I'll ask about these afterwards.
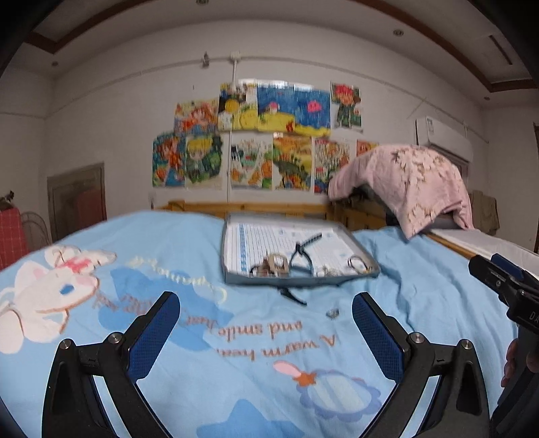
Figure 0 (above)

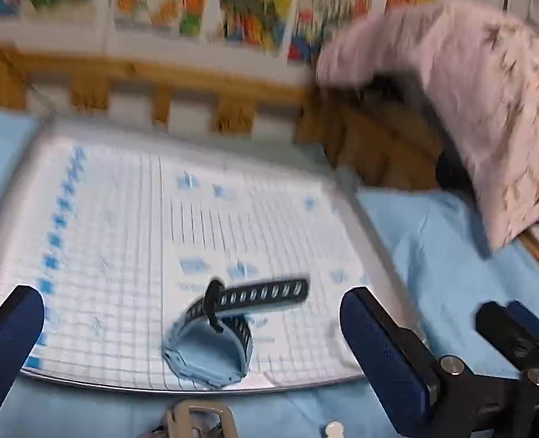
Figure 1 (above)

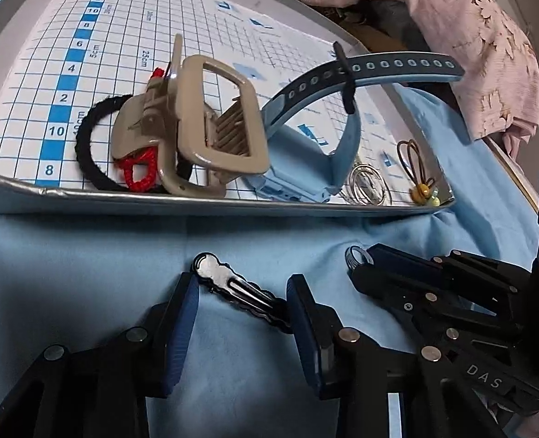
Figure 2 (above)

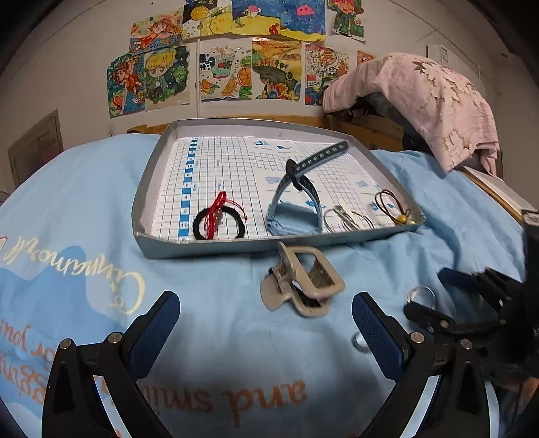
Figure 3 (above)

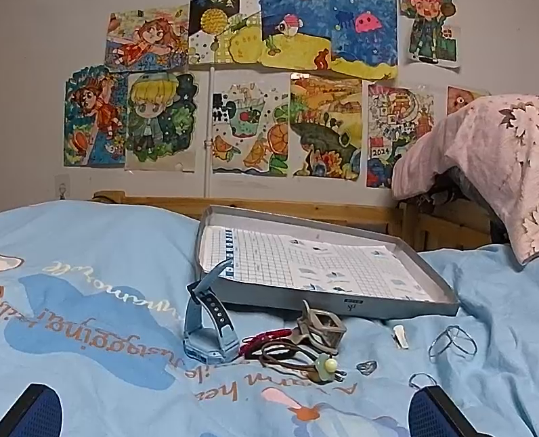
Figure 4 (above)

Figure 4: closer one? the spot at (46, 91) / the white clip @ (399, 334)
white clip @ (399, 334)
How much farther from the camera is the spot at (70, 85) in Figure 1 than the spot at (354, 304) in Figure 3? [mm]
767
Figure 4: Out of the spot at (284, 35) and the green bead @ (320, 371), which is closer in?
green bead @ (320, 371)
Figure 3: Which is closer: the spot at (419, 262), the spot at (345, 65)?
spot at (419, 262)
